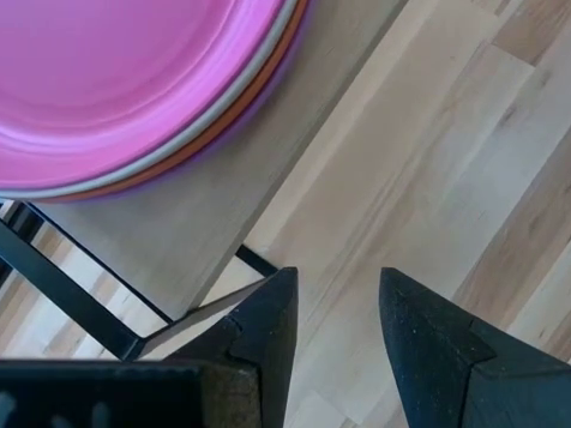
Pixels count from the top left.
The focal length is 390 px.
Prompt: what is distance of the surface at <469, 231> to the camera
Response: 278 mm.

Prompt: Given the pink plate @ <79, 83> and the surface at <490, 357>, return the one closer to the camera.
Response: The surface at <490, 357>.

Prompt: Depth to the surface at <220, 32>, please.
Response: 140 mm.

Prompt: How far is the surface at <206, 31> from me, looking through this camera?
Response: 143 mm.

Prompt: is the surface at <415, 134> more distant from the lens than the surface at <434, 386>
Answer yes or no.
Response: Yes.

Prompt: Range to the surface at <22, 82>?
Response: 154 mm.

